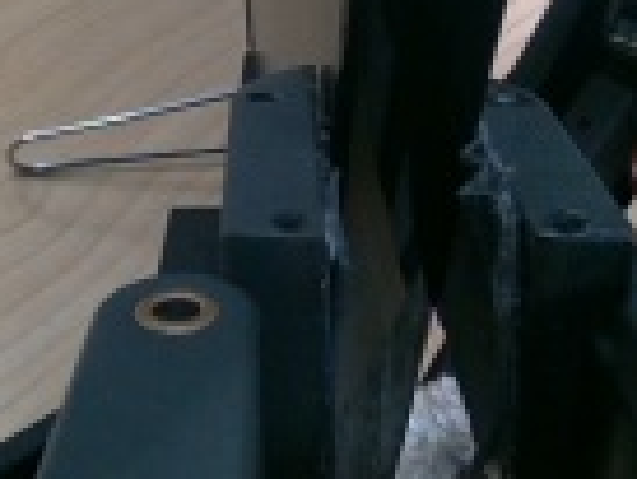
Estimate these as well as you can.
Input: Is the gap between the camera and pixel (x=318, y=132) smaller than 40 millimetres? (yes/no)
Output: no
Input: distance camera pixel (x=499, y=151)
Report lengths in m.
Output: around 0.093 metres
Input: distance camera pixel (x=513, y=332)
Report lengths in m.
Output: around 0.083 metres
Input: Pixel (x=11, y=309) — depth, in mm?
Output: around 256 millimetres
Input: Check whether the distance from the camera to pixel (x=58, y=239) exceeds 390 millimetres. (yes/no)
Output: no
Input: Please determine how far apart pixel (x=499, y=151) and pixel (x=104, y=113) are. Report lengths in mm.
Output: around 230 millimetres
